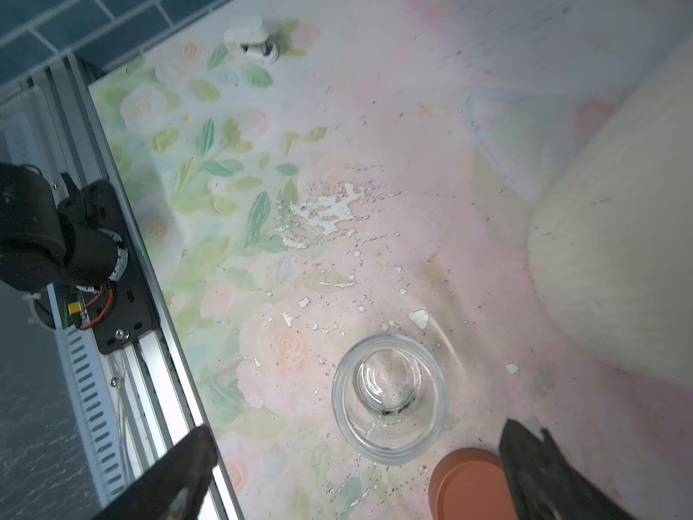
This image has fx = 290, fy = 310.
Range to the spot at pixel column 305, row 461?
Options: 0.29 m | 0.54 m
0.29 m

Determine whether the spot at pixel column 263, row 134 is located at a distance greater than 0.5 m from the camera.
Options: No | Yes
No

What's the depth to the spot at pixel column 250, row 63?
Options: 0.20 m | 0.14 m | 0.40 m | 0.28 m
0.40 m

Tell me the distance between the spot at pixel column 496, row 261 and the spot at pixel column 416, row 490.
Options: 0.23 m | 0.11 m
0.23 m

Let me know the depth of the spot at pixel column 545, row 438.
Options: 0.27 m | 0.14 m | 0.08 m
0.27 m

